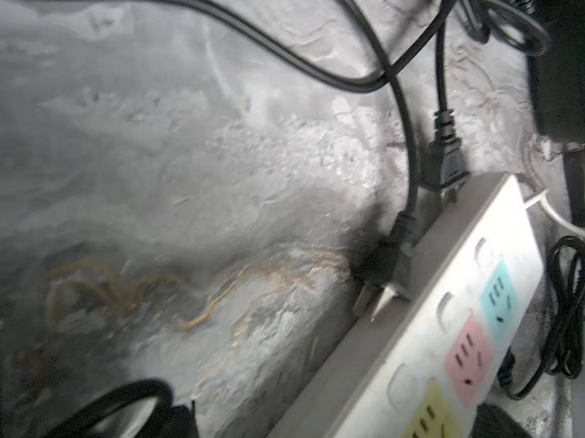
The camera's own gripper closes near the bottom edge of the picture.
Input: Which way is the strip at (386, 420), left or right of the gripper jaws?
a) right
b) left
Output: a
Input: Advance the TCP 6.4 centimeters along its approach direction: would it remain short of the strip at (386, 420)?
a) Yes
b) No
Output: b
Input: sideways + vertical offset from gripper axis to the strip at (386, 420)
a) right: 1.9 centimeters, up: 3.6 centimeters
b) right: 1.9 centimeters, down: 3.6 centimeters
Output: b
